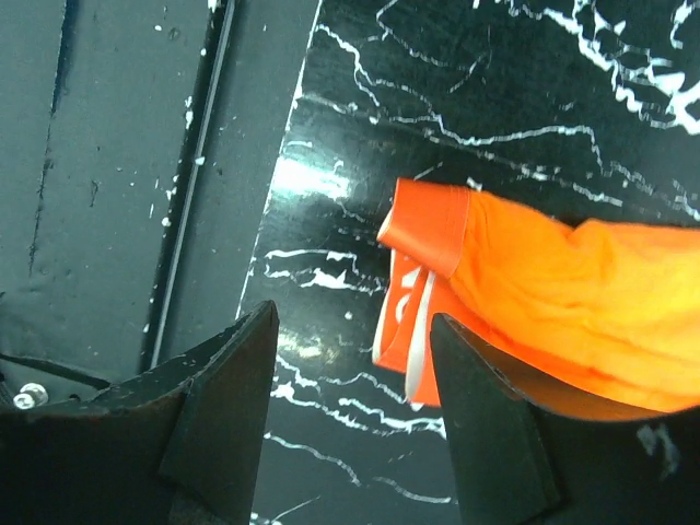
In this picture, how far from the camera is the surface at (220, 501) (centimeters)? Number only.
9.0
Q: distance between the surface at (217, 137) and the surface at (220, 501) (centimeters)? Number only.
16.9
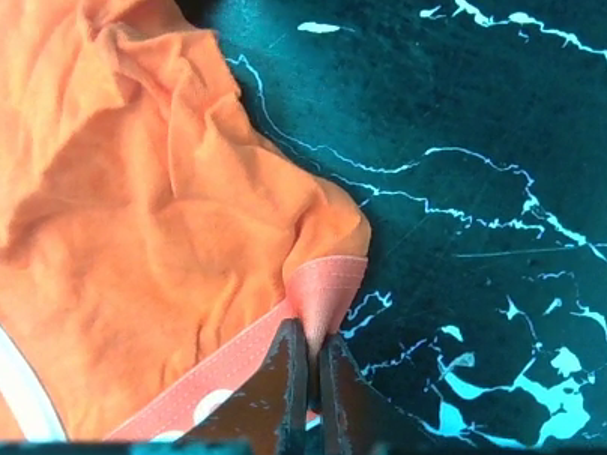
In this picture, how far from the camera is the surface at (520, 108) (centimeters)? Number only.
14.8
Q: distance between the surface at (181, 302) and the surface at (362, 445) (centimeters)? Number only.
8.6
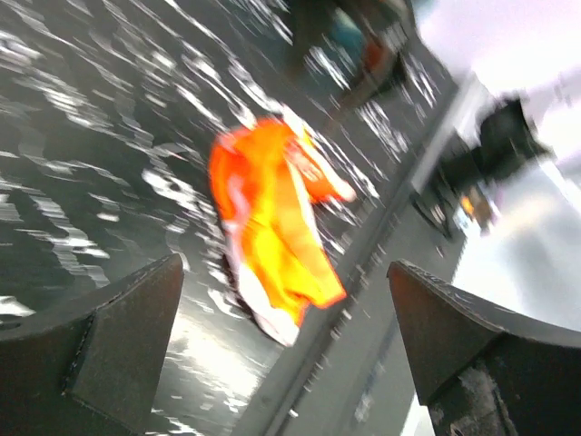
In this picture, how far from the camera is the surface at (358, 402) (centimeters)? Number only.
35.2
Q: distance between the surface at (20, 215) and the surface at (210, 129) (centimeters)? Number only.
19.2
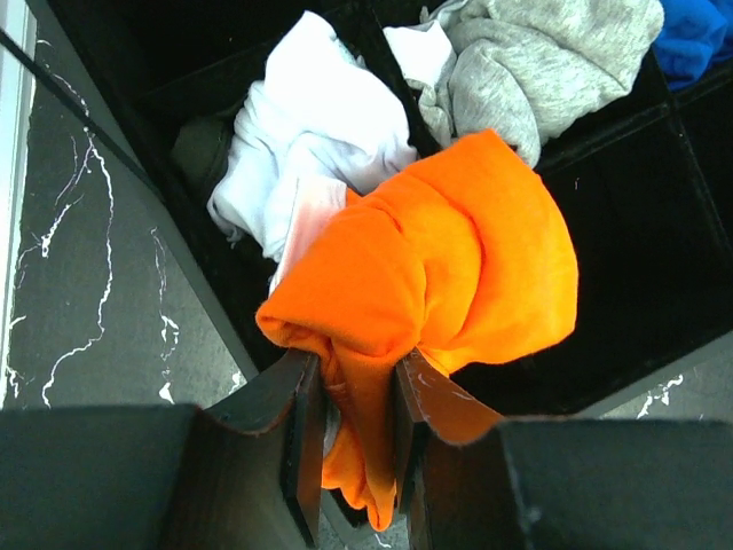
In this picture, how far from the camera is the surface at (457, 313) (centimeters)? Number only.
11.6
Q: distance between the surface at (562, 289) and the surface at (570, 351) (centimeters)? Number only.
7.3
